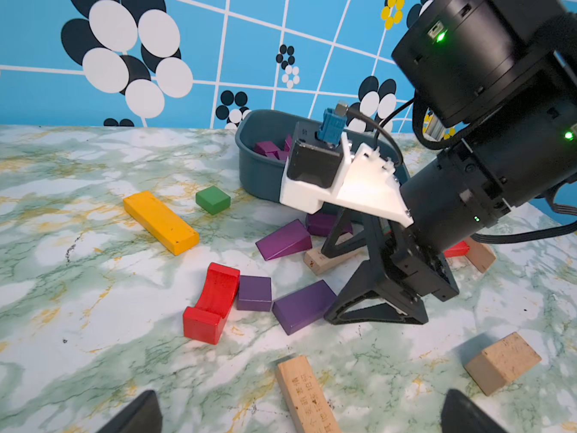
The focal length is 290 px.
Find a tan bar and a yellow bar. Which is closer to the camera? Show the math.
Tan bar: pixel (313, 418), depth ≈ 20.3 cm
Yellow bar: pixel (161, 221), depth ≈ 30.6 cm
Depths: 20.3 < 30.6
Answer: tan bar
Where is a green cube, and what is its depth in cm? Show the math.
Pixel: (212, 199)
Edges: (199, 190), (225, 208)
Span in pixels = √((225 − 199)² + (208 − 190)²) = 32 px
Physical span ≈ 3.9 cm
Depth = focal length × physical span ÷ span in pixels = 290 × 3.9 ÷ 32 = 35.3 cm
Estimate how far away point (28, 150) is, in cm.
36.0
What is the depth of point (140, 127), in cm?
46.3
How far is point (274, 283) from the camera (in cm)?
30.4
